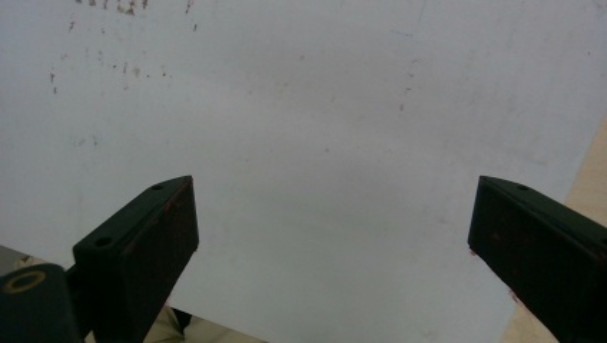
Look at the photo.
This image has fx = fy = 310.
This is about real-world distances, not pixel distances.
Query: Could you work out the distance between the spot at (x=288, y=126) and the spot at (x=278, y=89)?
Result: 0.030 metres
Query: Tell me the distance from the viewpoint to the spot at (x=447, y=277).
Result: 0.246 metres
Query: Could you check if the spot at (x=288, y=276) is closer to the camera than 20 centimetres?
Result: No
